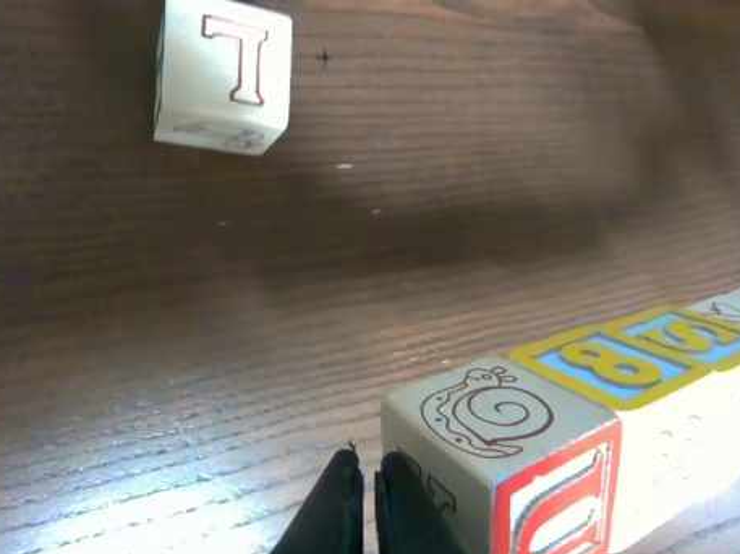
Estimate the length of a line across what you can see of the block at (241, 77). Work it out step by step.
Actual size ≈ 3.1 cm
Endpoints: (158, 73), (289, 80)
Apparent size = √((289 - 158)² + (80 - 73)²) = 131 px
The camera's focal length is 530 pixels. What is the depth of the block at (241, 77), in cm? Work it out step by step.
Depth = focal length × actual size / apparent size = 530 × 3.1 / 131 = 12.5 cm
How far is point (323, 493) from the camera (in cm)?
7.6
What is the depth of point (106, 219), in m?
0.139
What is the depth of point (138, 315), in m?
0.142
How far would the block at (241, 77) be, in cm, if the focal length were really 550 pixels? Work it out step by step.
Depth = focal length × actual size / apparent size = 550 × 3.1 / 131 = 13.0 cm
